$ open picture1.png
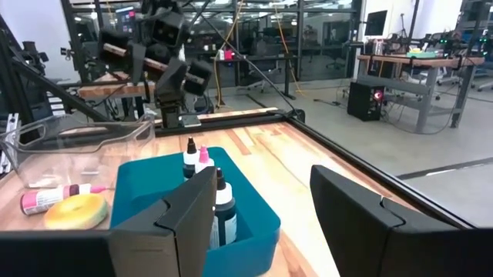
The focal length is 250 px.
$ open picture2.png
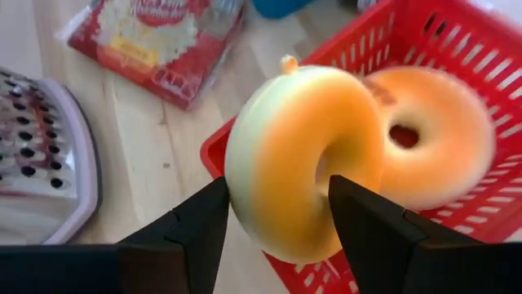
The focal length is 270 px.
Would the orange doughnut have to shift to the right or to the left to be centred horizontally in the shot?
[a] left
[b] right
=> [a]
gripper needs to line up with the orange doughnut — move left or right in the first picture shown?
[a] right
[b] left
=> [b]
